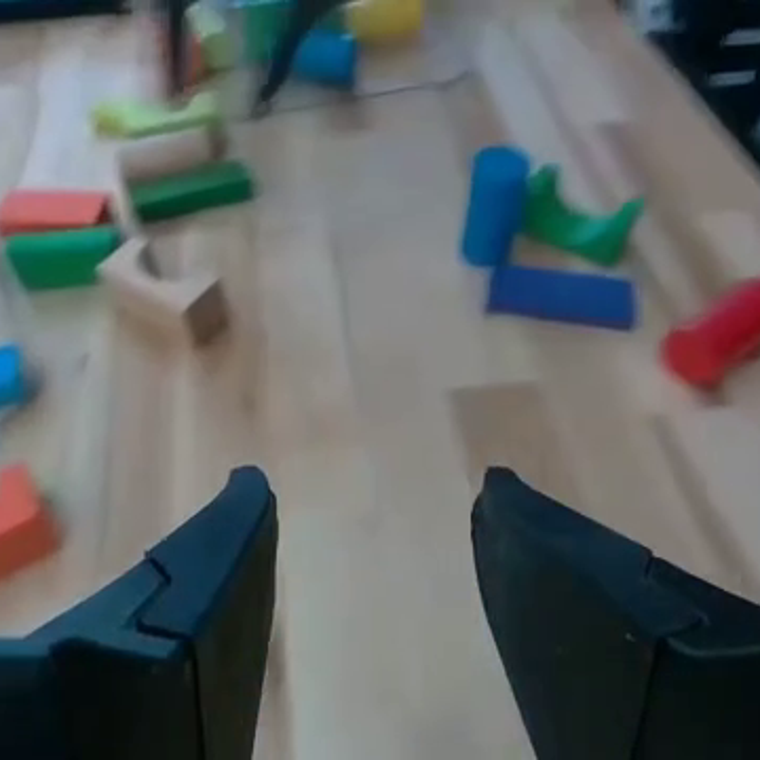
three-part TCP move to the blue cylinder near (497, 203): 8.6 cm to the right, then 2.4 cm up, then 26.5 cm forward
fingertip-to-smooth green cylinder near (55, 260) distance: 31.5 cm
the red cylinder near (708, 345) horizontal side vs hand: right
forward distance from the fingertips along the approach axis to the red cylinder near (708, 345): 20.5 cm
